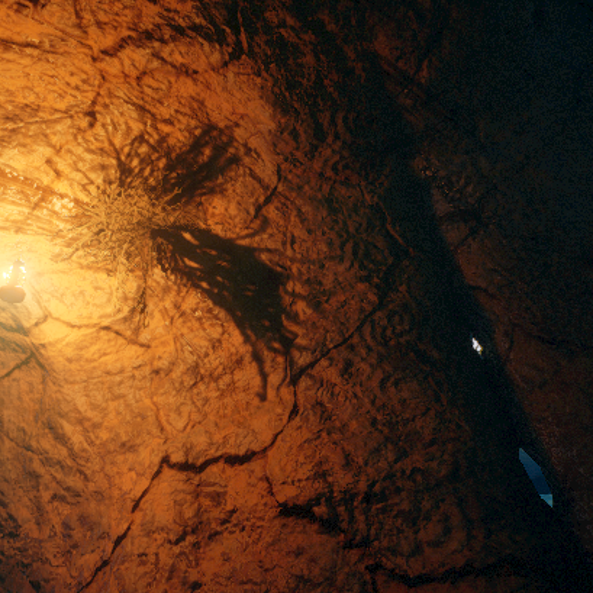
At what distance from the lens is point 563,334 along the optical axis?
13.2ft

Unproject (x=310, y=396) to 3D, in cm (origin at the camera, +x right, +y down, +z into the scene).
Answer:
(11, 94, 435)

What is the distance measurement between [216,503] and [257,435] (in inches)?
29.4

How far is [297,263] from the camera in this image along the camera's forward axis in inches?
192

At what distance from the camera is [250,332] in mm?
5031

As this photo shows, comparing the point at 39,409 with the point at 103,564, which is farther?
the point at 39,409

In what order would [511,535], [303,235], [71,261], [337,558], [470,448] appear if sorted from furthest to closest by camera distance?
[71,261] > [303,235] > [470,448] > [337,558] > [511,535]

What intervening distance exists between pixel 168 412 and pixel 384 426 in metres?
2.41

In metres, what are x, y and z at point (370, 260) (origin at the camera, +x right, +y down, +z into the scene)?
(0.70, -0.35, 4.77)

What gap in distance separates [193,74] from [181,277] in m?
2.20

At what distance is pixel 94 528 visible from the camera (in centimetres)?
476

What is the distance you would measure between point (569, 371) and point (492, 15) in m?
2.76

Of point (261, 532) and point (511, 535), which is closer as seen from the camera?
point (511, 535)

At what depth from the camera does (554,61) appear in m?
4.34

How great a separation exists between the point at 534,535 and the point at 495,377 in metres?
1.50

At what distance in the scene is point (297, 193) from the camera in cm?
483

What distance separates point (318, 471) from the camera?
3817 millimetres

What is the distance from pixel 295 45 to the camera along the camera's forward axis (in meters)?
3.62

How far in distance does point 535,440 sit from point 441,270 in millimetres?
1723

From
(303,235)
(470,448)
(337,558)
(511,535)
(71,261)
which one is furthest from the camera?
(71,261)

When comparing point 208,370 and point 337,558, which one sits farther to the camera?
point 208,370

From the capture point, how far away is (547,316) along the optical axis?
417cm

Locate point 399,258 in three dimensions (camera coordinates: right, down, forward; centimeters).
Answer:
(98, -36, 475)
